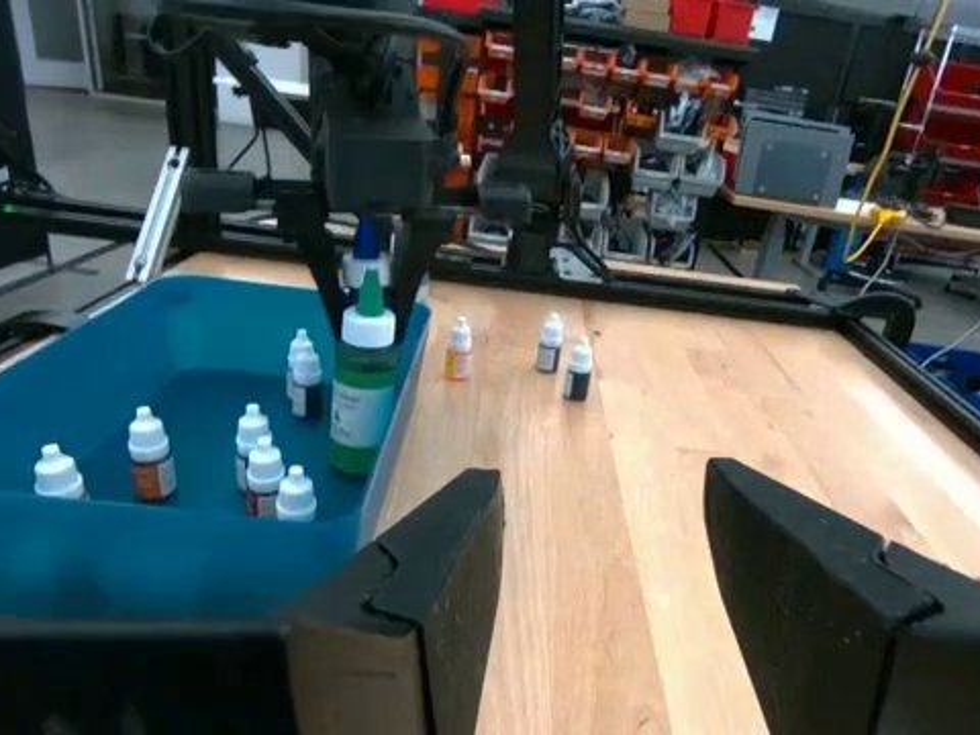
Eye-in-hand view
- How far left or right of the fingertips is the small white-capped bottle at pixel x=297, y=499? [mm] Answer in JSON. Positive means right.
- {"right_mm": -117}
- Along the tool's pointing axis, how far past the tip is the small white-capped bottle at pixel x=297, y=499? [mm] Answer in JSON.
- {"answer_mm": 151}
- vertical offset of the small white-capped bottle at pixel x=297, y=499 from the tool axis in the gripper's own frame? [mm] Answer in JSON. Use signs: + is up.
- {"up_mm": -96}
